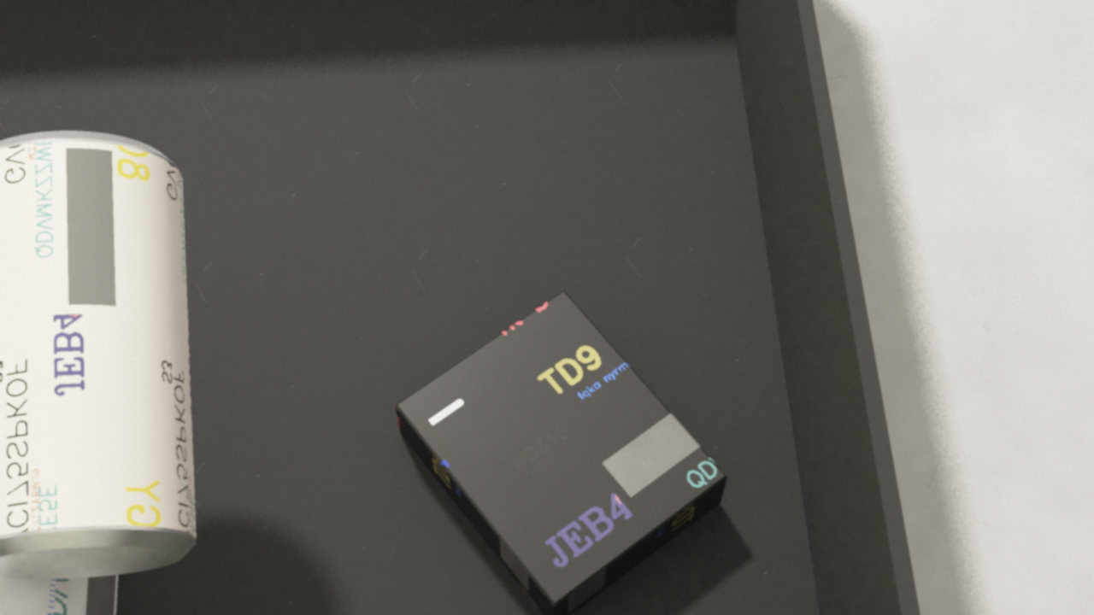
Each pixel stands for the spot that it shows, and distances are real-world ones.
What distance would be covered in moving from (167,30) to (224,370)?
0.161 meters

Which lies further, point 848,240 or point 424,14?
point 424,14

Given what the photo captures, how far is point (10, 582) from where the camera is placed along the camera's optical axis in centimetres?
49.2

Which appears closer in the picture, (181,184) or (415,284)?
(181,184)

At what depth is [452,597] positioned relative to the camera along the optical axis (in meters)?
0.572

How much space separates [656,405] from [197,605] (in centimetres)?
17.4

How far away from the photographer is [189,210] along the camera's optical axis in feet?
2.112

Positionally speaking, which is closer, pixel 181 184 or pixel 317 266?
pixel 181 184

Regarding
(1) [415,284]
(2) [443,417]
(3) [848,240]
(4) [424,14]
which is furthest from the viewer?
(4) [424,14]

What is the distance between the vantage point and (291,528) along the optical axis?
22.97 inches

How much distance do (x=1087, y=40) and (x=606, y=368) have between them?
265 millimetres

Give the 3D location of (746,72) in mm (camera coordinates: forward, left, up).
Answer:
(658, -80, 94)

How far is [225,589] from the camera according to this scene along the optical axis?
22.56 inches

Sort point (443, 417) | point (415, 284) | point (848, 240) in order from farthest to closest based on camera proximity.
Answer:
point (415, 284), point (443, 417), point (848, 240)

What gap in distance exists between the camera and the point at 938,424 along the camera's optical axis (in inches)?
23.83

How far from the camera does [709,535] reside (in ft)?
1.911

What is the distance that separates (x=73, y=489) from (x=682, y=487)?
21.0 cm

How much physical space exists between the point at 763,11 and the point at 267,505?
256 mm

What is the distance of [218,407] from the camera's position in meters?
0.605

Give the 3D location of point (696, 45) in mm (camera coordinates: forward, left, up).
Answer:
(680, -62, 108)

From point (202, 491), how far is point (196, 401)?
0.036 m

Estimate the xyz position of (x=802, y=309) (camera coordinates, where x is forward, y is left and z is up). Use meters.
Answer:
(0.567, -0.088, -0.001)

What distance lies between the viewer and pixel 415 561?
0.578m
